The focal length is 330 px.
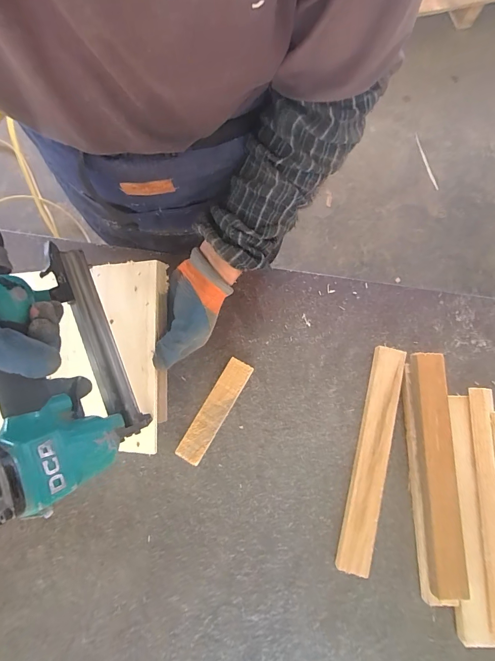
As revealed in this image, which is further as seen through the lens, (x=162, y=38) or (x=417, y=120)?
(x=417, y=120)

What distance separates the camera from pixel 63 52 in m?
0.23

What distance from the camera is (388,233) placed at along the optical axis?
1389 millimetres

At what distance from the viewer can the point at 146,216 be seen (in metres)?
0.45

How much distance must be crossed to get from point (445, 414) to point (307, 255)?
98.2cm

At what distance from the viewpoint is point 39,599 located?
1.424 ft

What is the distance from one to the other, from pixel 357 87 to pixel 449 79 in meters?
1.79

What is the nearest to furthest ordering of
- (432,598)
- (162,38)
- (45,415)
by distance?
(162,38), (45,415), (432,598)

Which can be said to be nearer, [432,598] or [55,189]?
[432,598]

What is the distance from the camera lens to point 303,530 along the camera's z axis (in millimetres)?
447

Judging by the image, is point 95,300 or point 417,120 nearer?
point 95,300

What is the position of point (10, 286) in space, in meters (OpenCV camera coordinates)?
(-0.204, -0.038, 0.280)

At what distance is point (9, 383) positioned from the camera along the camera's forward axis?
271mm

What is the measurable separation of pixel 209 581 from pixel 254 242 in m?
0.45

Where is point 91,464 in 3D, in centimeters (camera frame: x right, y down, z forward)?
(-13.4, 11.5, 27.9)

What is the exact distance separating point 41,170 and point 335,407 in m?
1.50

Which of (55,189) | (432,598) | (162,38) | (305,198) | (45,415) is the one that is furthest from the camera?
(55,189)

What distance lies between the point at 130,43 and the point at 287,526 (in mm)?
531

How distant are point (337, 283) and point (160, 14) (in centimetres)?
40.0

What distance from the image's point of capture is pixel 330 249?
1.34m

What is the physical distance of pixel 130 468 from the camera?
0.46 metres

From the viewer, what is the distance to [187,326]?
0.37 m

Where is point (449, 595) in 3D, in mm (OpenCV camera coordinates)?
(244, 320, 394)
